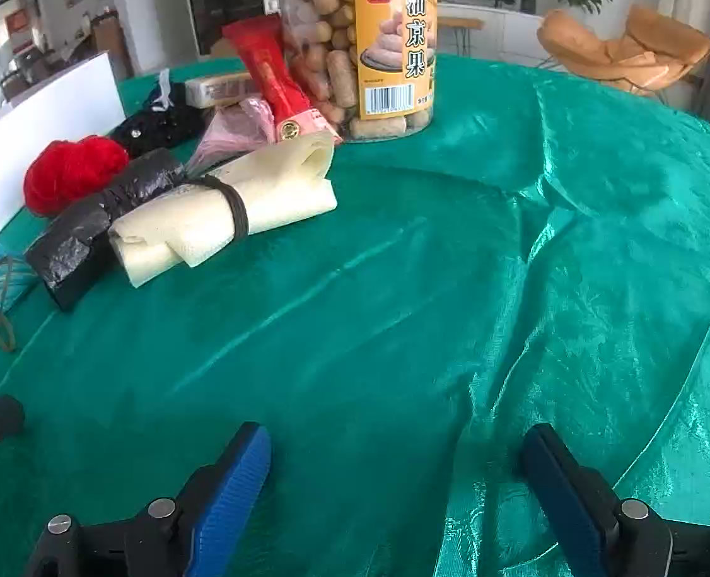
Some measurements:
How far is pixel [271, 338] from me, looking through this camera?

~5.8 in

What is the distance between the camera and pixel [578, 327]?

~5.5 in

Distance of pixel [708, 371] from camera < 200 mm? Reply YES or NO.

YES

